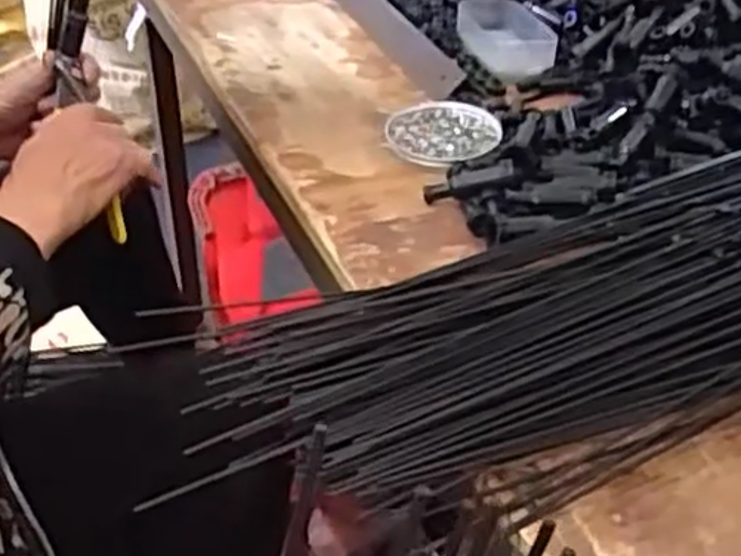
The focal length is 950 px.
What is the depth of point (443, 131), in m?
0.767
